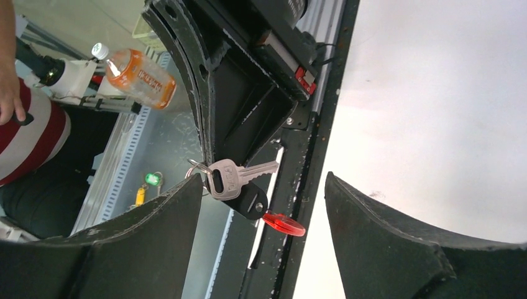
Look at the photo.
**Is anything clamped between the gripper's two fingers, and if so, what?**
No, the fingers are apart

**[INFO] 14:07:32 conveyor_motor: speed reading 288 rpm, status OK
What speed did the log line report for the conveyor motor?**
The conveyor motor's reported speed was 288 rpm.

**How much more must the gripper move forward for its fingers to be level with the keys located at (231, 176)? Report lengths in centimetres. Digits only.**
1.4

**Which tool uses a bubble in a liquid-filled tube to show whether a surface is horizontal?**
A spirit level

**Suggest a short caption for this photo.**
Gripper reaching toward keys

**How far to the left or right of where the gripper is pointing is the keys located at (231, 176)? Report lengths in centimetres.**
left: 2.0

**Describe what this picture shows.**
Two dark gripper fingers reach toward a key with a black and red-orange piece beside it, near a black device, a white surface and a bottle with orange contents.

